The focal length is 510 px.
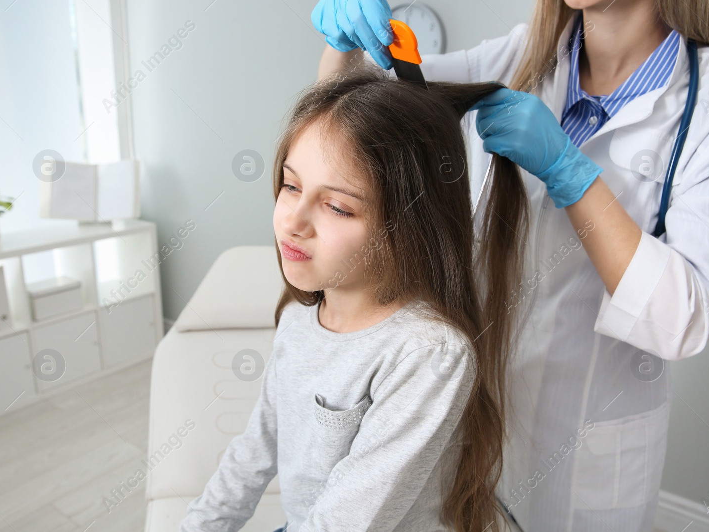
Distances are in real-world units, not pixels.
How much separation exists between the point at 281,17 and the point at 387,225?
1732 mm

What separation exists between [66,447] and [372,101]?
6.55 feet

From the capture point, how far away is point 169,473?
44.1 inches

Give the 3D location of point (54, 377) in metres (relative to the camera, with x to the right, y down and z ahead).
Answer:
(-1.41, 0.52, 2.36)

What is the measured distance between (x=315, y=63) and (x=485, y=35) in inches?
27.5

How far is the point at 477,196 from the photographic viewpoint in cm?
92

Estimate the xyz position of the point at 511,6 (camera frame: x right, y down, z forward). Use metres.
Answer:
(0.50, -0.82, 1.62)

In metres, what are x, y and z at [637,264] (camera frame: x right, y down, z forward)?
(0.40, 0.00, 0.72)

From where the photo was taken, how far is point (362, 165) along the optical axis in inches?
26.4

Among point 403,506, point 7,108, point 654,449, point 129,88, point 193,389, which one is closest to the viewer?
point 403,506

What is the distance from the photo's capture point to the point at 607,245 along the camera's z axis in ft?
2.40

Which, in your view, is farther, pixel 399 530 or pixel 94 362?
pixel 94 362

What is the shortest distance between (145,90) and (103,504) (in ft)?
6.61

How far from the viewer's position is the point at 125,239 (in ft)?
8.82

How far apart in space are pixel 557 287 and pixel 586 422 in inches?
9.3

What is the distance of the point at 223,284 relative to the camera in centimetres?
183

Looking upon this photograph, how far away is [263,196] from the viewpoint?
2.33 metres

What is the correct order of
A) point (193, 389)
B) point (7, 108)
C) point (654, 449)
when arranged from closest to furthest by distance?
point (654, 449), point (193, 389), point (7, 108)

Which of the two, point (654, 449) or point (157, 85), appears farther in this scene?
point (157, 85)

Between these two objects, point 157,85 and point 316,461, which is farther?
point 157,85

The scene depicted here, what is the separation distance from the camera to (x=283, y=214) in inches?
27.6

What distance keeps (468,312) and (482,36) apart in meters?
1.28

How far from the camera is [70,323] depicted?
2.39m
